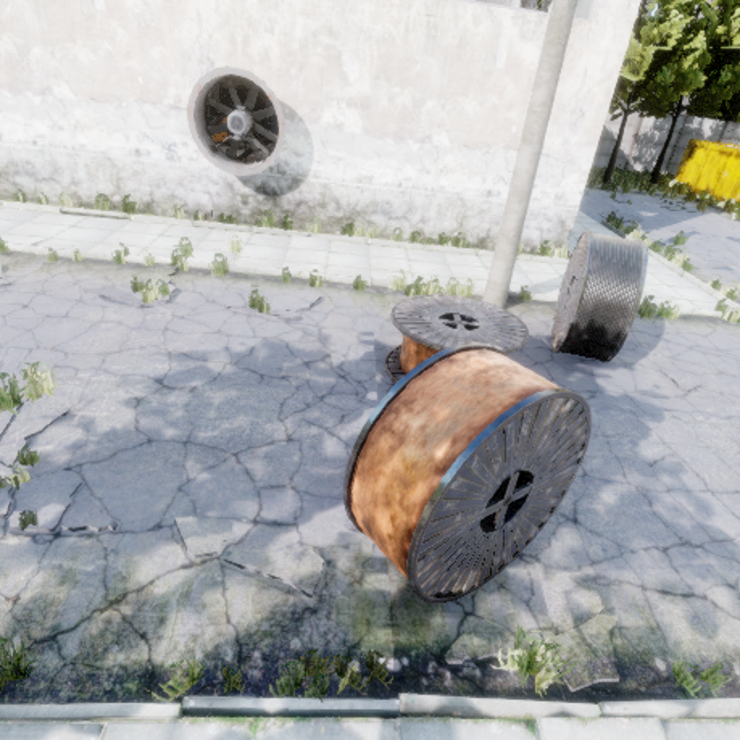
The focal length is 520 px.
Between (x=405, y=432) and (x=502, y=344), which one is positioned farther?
(x=502, y=344)

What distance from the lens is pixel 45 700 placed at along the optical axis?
3.50m

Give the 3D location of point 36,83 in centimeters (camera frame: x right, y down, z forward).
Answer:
(-769, -656, 1287)

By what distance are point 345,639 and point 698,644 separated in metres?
3.13

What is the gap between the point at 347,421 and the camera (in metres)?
6.78

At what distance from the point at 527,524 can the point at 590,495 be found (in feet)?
5.59

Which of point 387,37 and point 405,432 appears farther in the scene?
point 387,37

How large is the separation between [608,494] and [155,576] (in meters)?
4.97

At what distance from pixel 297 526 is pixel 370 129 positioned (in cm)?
1121

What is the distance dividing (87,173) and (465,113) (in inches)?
378

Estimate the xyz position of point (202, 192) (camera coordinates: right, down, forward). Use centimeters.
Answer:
(-433, -454, 1406)

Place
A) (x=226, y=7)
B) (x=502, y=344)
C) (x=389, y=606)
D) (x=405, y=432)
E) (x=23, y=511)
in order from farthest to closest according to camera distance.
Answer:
1. (x=226, y=7)
2. (x=502, y=344)
3. (x=23, y=511)
4. (x=389, y=606)
5. (x=405, y=432)

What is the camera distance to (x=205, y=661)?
382 cm

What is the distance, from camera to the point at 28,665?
11.7ft

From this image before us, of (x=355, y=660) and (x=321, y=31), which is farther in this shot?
(x=321, y=31)

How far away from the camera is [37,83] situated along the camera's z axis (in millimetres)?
12872

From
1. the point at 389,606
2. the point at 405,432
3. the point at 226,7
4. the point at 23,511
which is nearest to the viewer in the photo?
the point at 405,432

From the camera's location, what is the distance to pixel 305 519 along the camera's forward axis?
518cm

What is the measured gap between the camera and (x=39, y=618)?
13.2ft

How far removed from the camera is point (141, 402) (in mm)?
6738

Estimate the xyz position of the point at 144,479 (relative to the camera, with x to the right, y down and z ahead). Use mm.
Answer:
(-2381, 1185, 5501)

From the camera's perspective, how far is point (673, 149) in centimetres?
3524

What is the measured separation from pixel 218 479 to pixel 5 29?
12701 mm
